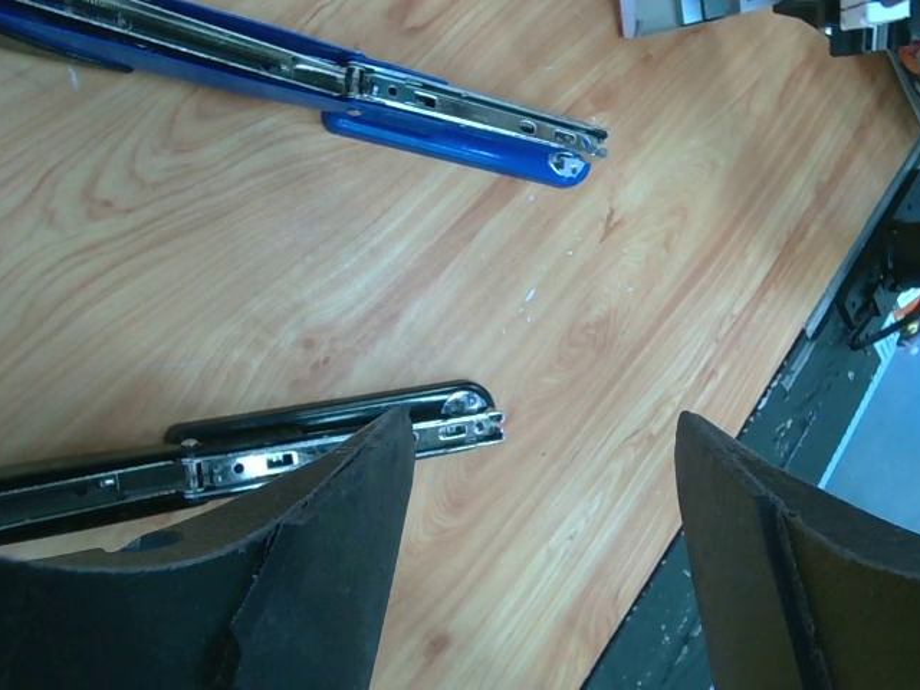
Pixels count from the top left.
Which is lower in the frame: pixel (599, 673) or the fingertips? In the frame, pixel (599, 673) appears lower than the fingertips.
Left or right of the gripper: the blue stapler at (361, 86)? That's left.
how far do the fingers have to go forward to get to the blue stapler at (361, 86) 17.0 cm forward.
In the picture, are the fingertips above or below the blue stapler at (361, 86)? In the picture, the fingertips are below the blue stapler at (361, 86).
